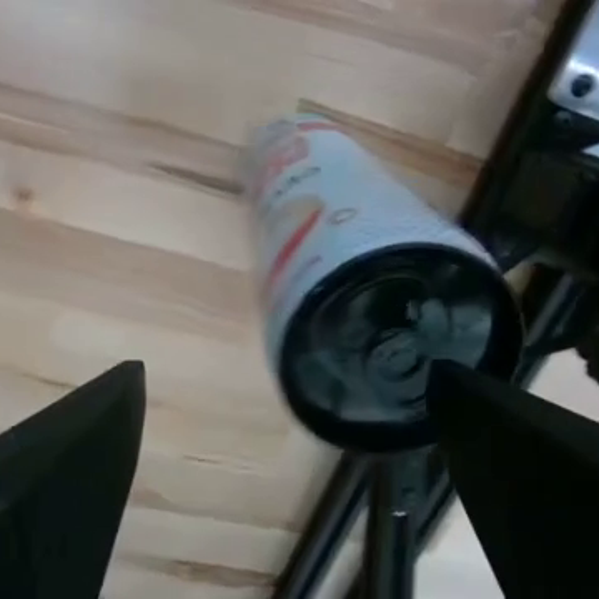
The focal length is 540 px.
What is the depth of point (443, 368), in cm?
10.2
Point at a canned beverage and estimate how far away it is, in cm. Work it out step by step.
Pixel: (386, 292)
Opposite edges: (268, 351), (433, 211)
Size in the image = √((433 - 268)² + (351 - 211)²) = 216 px
True size ≈ 4.8 cm
Depth = focal length × true size / size in the image = 540 × 4.8 / 216 = 12.0 cm
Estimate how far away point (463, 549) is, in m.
0.368
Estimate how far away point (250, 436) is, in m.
0.325
